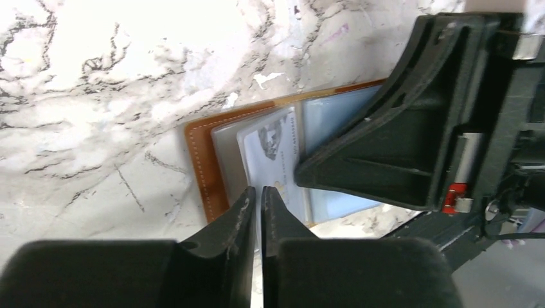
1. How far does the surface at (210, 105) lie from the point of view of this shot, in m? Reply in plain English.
0.158 m or so.
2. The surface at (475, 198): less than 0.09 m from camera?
no
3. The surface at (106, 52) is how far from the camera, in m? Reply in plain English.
Its depth is about 0.128 m.
